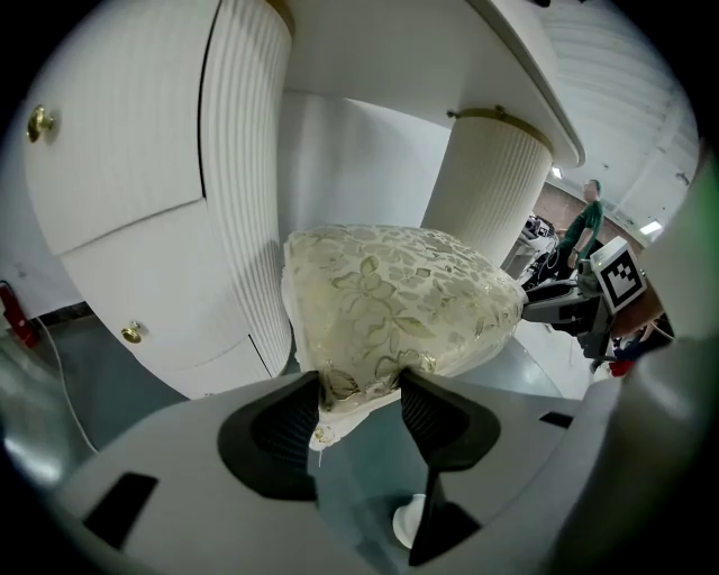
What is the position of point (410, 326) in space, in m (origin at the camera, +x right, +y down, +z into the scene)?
(0.031, 0.024, 0.104)

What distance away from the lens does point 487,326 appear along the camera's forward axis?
0.113m

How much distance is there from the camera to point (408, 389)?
0.083m

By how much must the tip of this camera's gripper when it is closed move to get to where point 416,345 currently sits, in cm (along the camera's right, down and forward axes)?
(2.5, -1.9, -1.2)

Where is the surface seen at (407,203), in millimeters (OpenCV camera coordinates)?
(212, -396, 727)

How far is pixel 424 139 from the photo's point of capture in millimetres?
564

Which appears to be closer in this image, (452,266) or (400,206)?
(452,266)

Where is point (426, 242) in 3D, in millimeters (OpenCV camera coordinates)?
(66, -48, 164)

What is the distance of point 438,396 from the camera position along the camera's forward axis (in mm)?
60

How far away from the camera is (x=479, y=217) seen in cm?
34.7

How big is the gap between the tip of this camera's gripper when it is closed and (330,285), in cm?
6.3

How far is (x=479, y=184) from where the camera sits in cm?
31.3

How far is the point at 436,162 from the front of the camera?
0.642m

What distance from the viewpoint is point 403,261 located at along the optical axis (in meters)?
0.137

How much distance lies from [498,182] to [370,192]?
469 millimetres

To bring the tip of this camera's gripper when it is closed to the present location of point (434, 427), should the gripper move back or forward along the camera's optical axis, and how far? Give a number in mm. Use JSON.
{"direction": "back", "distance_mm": 51}

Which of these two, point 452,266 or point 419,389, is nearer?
point 419,389

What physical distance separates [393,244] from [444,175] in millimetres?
374

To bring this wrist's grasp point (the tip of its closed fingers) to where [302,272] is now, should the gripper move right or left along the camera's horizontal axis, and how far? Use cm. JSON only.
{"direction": "left", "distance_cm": 5.3}

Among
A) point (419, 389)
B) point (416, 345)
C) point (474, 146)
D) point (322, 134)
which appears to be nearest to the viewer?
point (419, 389)

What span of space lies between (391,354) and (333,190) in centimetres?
63.7

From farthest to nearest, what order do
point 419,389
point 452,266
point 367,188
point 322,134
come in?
1. point 367,188
2. point 322,134
3. point 452,266
4. point 419,389

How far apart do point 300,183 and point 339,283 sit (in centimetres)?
56.1

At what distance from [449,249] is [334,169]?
56.0cm

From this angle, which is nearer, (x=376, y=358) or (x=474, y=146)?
(x=376, y=358)

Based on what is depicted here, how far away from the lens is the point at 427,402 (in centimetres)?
6.7

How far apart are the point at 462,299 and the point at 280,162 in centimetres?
61.5
